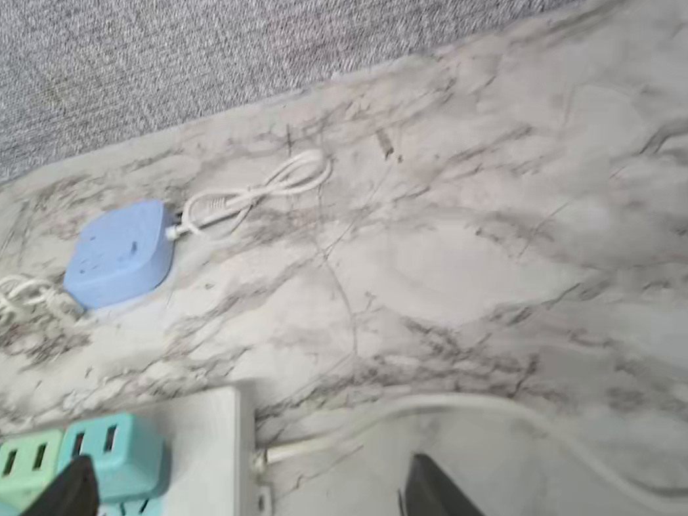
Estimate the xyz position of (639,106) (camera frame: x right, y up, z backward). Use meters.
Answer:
(0.220, 0.110, -0.383)

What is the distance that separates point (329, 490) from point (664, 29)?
0.454 metres

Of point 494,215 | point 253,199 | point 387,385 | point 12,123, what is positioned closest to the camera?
point 387,385

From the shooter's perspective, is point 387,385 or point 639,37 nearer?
point 387,385

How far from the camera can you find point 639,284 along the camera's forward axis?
0.951 feet

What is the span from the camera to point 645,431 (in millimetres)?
243

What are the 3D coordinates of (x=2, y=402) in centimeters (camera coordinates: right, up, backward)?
(-29.1, -11.7, -33.3)

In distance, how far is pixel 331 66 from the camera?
1.719 feet

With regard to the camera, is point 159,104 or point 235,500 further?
point 159,104

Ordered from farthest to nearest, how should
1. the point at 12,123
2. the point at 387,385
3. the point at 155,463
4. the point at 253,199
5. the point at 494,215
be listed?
1. the point at 12,123
2. the point at 253,199
3. the point at 494,215
4. the point at 387,385
5. the point at 155,463

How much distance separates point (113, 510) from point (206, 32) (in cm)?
46.0

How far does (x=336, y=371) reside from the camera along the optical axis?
0.292 metres

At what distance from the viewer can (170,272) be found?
0.388 m

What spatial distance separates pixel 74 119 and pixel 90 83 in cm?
6.7

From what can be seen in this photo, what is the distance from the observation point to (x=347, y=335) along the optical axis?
1.008 ft

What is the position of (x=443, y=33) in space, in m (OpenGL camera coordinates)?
(0.104, 0.231, -0.502)

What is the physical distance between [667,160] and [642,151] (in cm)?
1.6

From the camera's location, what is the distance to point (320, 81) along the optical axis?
1.769 feet

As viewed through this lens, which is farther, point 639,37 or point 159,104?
point 159,104

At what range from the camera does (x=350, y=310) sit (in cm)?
31.9

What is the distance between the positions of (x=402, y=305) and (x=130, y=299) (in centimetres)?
24.2

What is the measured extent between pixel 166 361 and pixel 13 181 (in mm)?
509

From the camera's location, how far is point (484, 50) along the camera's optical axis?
489 mm
